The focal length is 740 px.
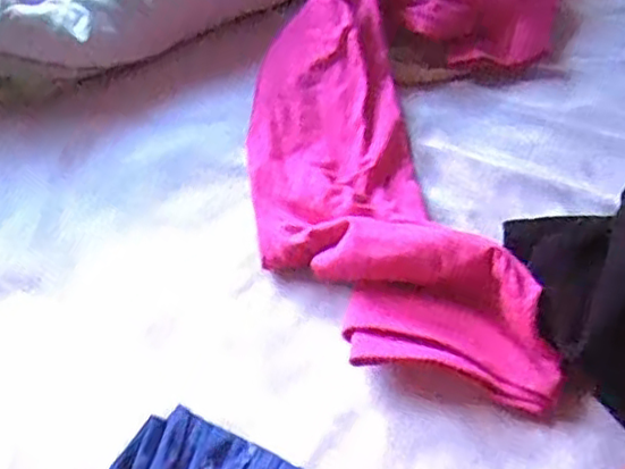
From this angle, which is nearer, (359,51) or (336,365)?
(336,365)

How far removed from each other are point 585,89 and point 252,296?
0.415m

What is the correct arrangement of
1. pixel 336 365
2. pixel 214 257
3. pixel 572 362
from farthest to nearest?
1. pixel 214 257
2. pixel 336 365
3. pixel 572 362

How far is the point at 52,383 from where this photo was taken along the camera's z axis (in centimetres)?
59.9

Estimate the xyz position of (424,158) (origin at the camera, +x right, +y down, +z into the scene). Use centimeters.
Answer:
(10.9, -7.4, 71.2)

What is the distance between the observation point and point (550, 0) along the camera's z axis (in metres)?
0.808

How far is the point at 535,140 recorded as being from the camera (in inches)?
28.44

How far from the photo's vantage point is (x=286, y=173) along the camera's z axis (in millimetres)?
689

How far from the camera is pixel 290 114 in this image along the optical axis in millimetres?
738

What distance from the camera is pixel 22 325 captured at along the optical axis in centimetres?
63.1

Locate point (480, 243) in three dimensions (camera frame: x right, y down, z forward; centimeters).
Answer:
(12.9, 0.7, 56.6)

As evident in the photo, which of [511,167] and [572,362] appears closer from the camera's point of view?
[572,362]

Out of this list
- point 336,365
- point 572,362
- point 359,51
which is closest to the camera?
point 572,362

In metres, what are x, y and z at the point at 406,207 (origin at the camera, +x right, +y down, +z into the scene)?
(0.084, -0.025, 0.660)

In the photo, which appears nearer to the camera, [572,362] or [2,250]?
[572,362]

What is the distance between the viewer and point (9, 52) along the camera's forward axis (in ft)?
2.374

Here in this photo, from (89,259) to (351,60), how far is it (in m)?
0.323

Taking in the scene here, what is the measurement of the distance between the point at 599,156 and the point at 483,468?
348mm

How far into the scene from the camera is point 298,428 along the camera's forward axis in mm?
565

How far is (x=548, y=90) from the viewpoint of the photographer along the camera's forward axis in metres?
0.768

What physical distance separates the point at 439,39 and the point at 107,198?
14.80 inches

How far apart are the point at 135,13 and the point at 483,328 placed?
18.92 inches

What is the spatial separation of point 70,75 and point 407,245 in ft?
1.313
